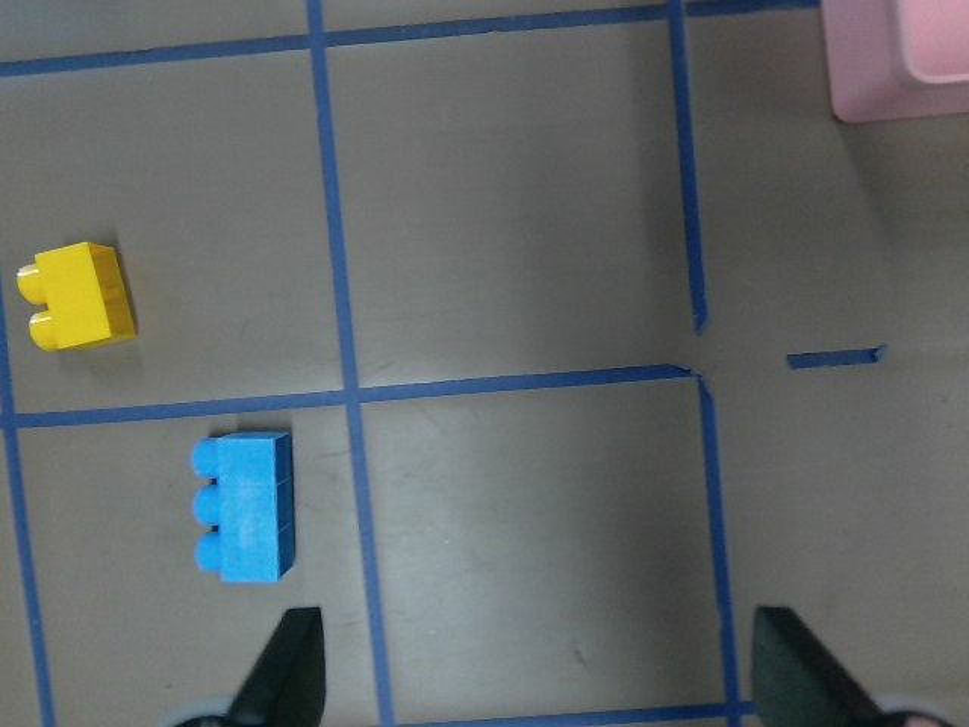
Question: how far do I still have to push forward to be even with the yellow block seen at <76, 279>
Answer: I'd say 29.7 cm.

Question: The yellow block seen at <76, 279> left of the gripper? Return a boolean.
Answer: True

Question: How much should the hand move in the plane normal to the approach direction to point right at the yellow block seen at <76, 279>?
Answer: It's 27.8 cm to the left and 8.0 cm up in the gripper's frame.

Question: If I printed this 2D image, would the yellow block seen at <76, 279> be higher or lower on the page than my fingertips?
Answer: In the 2D image, the yellow block seen at <76, 279> appears higher than the fingertips.

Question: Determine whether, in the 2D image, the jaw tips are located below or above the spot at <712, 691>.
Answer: The jaw tips appear above the spot at <712, 691> in the 2D image.

